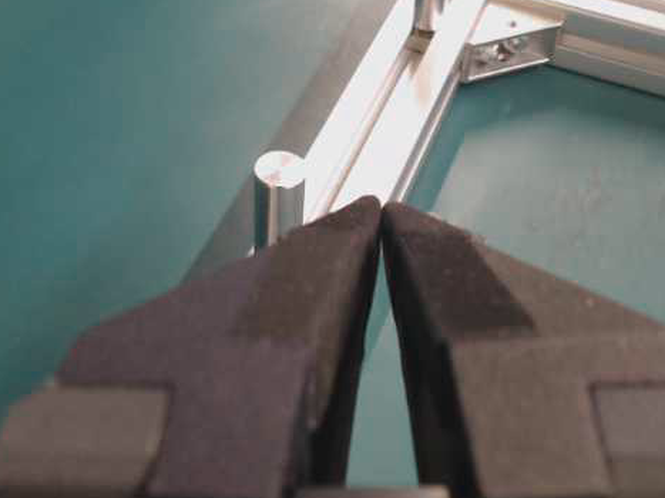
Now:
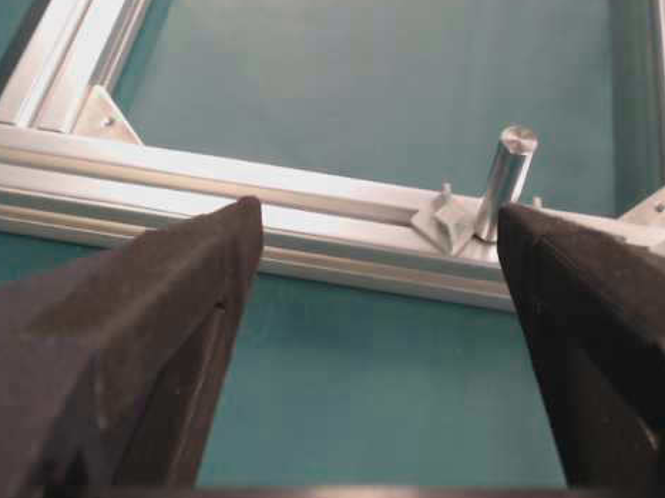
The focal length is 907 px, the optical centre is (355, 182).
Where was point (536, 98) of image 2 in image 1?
out of view
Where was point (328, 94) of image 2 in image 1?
out of view
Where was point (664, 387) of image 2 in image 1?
on the gripper
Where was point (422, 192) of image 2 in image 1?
out of view
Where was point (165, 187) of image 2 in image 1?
out of view
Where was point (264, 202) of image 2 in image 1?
out of view
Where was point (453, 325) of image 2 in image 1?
out of view
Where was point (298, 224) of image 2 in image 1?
out of view
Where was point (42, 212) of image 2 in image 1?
out of view
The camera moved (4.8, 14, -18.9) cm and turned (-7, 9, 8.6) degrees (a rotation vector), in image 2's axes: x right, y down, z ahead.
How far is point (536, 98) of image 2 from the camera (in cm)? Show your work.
Match in image 1: out of view, so can't triangulate
Depth ≈ 42.7 cm
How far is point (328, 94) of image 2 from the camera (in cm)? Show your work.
Match in image 1: out of view, so can't triangulate
Depth ≈ 41.8 cm
